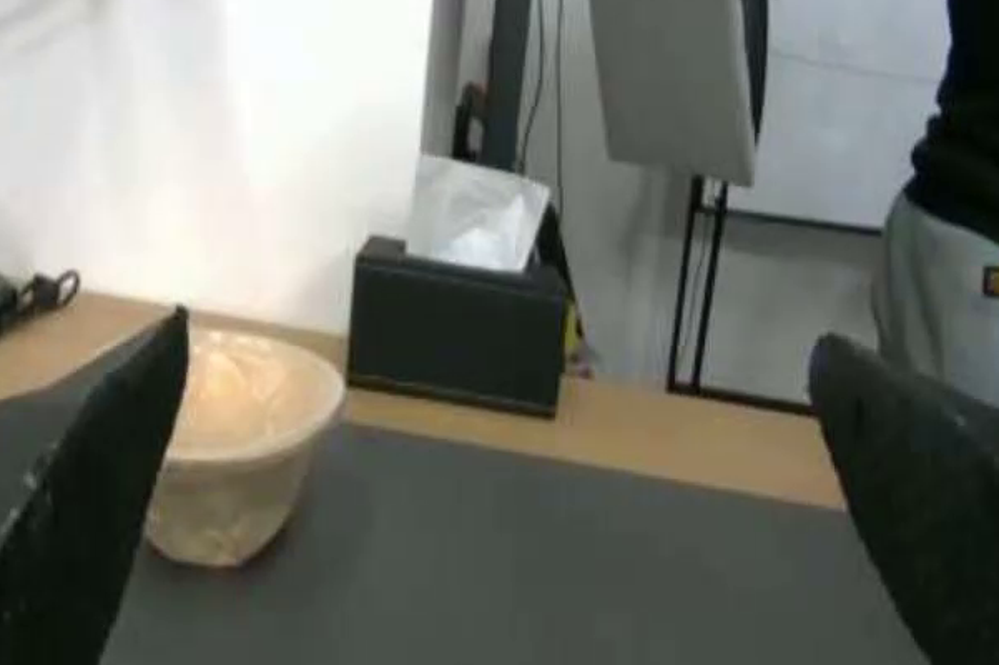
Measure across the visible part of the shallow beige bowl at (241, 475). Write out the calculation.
True span ~ 15.4 cm
Opposite edges: (221, 567), (272, 338)
Span in pixels = sqrt((272 - 221)**2 + (567 - 338)**2) = 235 px
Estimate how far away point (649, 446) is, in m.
0.72
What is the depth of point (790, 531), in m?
0.60
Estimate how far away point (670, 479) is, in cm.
65.4
